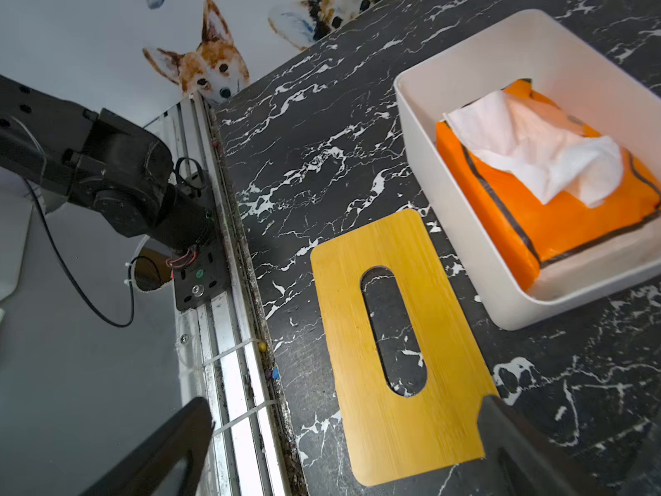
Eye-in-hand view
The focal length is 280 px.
Input: Could you estimate how far the white tissue box at <527, 47> is from the fingertips of the gripper in cm?
Output: 30.5
